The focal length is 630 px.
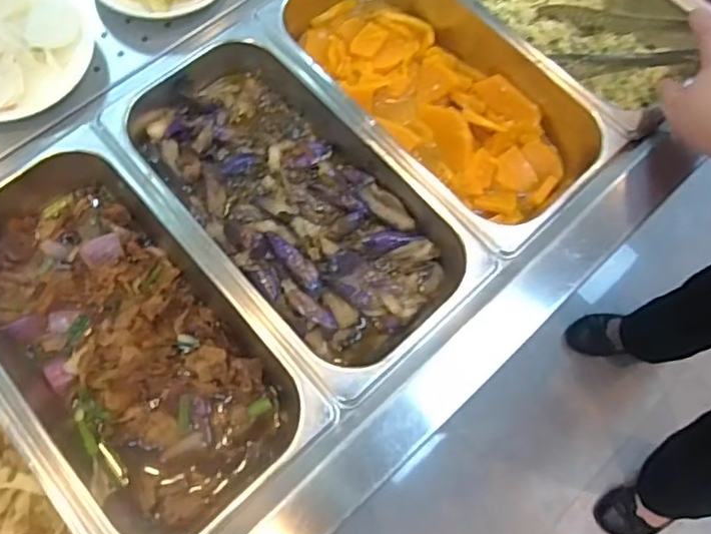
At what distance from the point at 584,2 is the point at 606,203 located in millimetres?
260

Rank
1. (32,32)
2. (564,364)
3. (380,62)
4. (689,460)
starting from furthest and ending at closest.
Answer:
(564,364) → (689,460) → (380,62) → (32,32)

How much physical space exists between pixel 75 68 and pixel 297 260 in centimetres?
26.0

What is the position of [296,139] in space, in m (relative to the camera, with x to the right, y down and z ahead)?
(-0.054, -0.116, 0.566)

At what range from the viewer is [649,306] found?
1.44 m

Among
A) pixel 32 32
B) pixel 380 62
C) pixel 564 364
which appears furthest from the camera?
pixel 564 364

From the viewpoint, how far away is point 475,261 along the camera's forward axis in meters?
0.52

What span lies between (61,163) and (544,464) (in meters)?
1.18

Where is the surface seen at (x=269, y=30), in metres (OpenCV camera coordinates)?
(-0.079, -0.217, 0.562)

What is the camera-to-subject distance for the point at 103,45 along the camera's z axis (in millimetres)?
549

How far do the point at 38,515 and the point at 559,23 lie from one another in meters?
0.64

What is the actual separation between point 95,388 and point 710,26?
580 mm

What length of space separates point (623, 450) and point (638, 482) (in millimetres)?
70

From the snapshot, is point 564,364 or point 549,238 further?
point 564,364

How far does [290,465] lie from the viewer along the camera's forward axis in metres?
0.46

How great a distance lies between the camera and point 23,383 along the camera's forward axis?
0.49 m

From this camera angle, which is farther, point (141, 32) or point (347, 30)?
point (347, 30)

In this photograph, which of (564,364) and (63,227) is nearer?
(63,227)

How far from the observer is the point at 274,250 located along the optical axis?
0.53 m

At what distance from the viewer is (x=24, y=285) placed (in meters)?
0.51

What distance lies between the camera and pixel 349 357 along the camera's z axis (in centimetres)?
53.5

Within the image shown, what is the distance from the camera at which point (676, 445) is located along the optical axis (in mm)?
1307

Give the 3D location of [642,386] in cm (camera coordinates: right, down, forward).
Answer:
(62.9, 25.8, 149.5)
